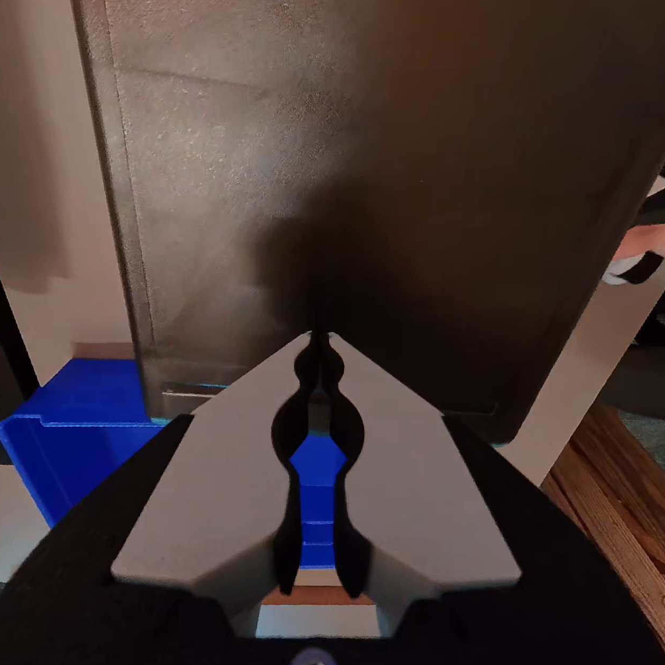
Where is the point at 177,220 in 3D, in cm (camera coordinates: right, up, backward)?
(-4.6, 3.2, -13.0)

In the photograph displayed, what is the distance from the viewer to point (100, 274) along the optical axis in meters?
0.36

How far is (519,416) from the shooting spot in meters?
0.18

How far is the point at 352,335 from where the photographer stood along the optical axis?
0.15 metres

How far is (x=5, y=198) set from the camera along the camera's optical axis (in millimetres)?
325

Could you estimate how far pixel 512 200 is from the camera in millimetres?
133

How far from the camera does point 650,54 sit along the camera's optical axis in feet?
0.38

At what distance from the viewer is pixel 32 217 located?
334 millimetres

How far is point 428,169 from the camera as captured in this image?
0.13 meters

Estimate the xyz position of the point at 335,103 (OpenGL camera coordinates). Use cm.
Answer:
(0.0, 5.7, -11.7)

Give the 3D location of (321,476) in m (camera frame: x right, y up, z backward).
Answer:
(-0.014, -0.178, -0.502)

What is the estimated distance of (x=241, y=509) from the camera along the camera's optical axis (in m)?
0.07
